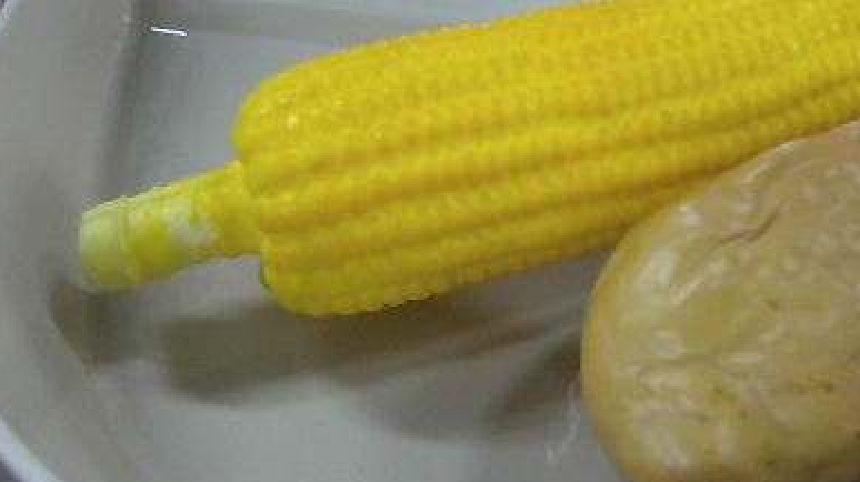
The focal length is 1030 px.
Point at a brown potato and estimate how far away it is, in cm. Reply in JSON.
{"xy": [796, 325], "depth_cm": 15.8}
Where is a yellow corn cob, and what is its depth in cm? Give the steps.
Position in the image: (432, 163)
Opposite edges: (543, 9), (600, 247)
Apparent size = √((600 − 543)² + (247 − 9)²) = 245 px
Actual size ≈ 4.6 cm
Depth = focal length × actual size ÷ apparent size = 1030 × 4.6 ÷ 245 = 19.3 cm
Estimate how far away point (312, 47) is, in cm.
24.8
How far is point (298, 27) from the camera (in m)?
0.250
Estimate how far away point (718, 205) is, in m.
0.171
